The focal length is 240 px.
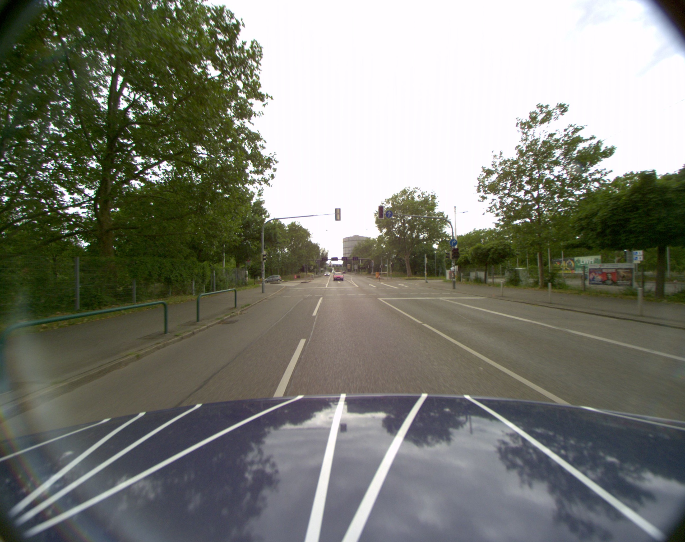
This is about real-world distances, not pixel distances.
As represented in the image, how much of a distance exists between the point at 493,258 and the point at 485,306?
396 inches

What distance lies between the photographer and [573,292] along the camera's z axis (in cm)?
1425

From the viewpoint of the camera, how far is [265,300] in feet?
47.4

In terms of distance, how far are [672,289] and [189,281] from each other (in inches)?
951

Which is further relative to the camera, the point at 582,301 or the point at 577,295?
the point at 577,295

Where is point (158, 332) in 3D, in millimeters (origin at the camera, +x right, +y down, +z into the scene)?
(-5376, 1686, 6983)

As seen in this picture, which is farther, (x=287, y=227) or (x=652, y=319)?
(x=287, y=227)

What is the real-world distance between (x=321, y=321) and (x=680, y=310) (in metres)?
12.9

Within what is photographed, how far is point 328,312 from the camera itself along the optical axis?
32.5 ft

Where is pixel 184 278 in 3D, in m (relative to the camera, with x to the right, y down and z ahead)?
(-9.57, 0.26, 14.44)

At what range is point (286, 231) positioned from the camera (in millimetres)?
64434

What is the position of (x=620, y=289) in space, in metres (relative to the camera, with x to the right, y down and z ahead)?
(13.73, 0.76, 11.94)

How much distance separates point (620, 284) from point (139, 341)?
778 inches

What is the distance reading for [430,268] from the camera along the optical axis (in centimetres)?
5924

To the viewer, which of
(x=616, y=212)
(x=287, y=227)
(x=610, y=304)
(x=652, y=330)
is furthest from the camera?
(x=287, y=227)

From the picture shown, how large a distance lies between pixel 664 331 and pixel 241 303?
1540 cm

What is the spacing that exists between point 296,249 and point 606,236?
199ft

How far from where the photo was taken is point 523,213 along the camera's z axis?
1516cm

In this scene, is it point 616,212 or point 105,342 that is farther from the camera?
point 616,212

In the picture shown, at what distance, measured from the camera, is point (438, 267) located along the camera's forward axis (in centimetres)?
6190

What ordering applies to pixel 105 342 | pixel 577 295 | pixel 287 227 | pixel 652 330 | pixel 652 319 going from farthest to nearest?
pixel 287 227, pixel 577 295, pixel 652 319, pixel 652 330, pixel 105 342

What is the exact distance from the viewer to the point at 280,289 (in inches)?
914

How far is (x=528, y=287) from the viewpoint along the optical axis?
17736mm
